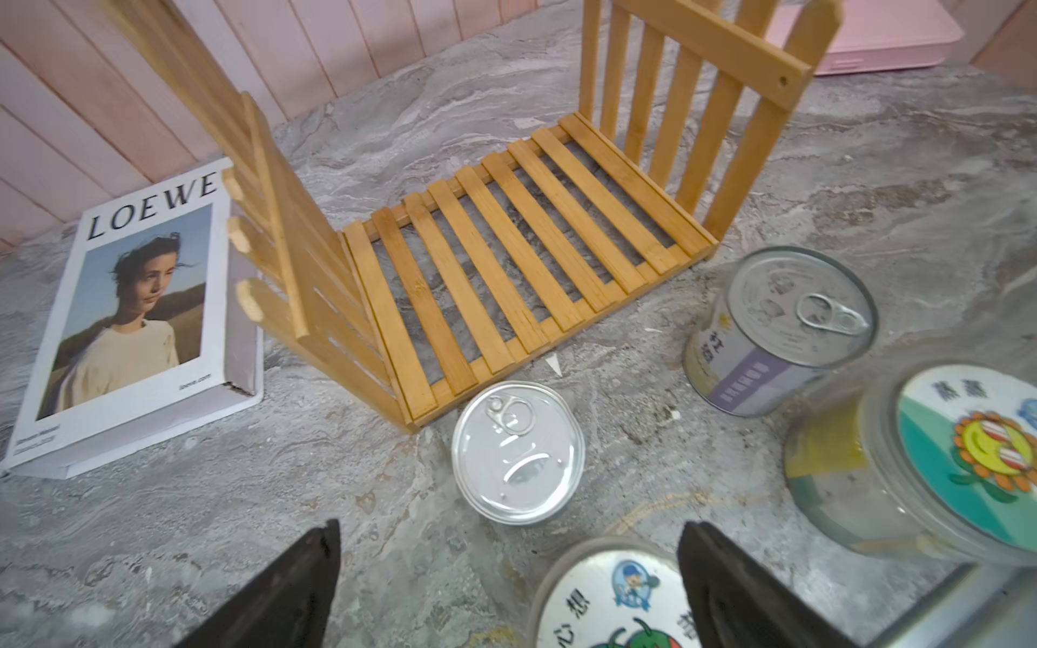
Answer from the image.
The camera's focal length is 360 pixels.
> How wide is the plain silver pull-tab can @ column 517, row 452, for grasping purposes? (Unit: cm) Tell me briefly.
About 7.5 cm, judging by the image.
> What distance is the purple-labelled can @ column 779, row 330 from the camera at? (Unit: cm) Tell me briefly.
That's 19.9 cm.
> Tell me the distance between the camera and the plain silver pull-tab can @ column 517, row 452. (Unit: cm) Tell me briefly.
20.7 cm or so.
